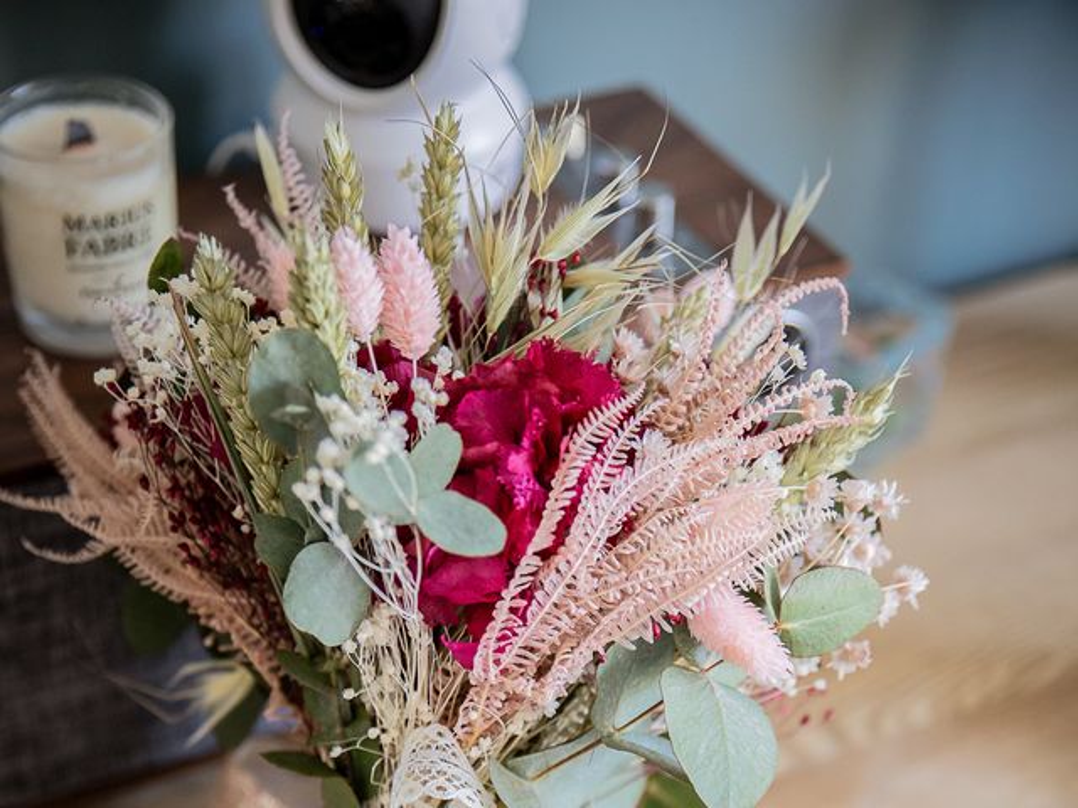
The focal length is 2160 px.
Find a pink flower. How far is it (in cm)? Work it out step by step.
Pixel: (507, 468)
Endpoints: (447, 643), (555, 344)
Size in the image = sqrt((555 - 447)^2 + (643 - 344)^2) = 318 px
Actual size ≈ 8.5 cm
Distance from the camera = focal length * actual size / size in the image = 2160 * 8.5 / 318 = 57.7 cm
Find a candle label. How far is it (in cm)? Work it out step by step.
Pixel: (110, 249)
Endpoints: (74, 292), (152, 201)
Size in the image = sqrt((152 - 74)^2 + (292 - 201)^2) = 120 px
Actual size ≈ 4.5 cm
Distance from the camera = focal length * actual size / size in the image = 2160 * 4.5 / 120 = 81.0 cm
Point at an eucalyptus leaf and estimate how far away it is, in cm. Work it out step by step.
Pixel: (290, 384)
Endpoints: (278, 445), (302, 329)
Size in the image = sqrt((302 - 278)^2 + (445 - 329)^2) = 118 px
Actual size ≈ 3.0 cm
Distance from the camera = focal length * actual size / size in the image = 2160 * 3.0 / 118 = 54.9 cm
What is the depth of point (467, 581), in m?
0.569
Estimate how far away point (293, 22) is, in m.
0.857
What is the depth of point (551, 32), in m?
1.108
